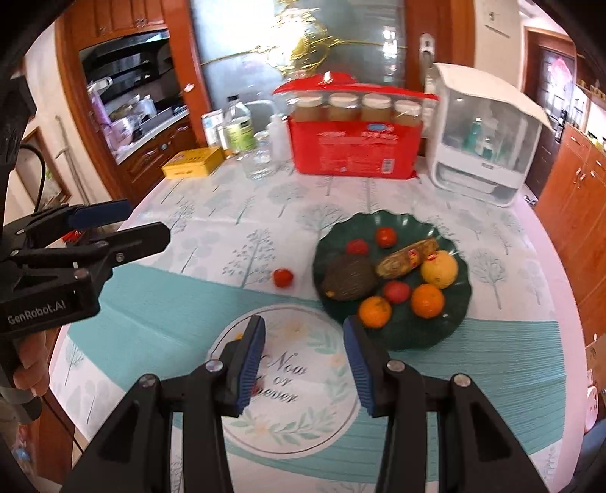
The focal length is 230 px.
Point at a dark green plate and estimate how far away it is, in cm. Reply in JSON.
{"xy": [405, 331], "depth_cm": 26.4}
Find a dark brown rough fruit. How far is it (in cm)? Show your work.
Pixel: (350, 280)
Endpoints: (324, 277), (377, 277)
Apparent size = 377 - 324 = 53 px
Physical size: about 6.5 cm
Depth = focal length * physical size / apparent size = 230 * 6.5 / 53 = 28.2 cm
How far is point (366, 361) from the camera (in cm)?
8.1
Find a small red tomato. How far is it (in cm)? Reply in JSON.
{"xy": [396, 291], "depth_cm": 27.1}
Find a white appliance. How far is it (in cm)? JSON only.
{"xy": [472, 139], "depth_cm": 34.3}
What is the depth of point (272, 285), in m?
0.337
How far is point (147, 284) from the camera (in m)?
0.358
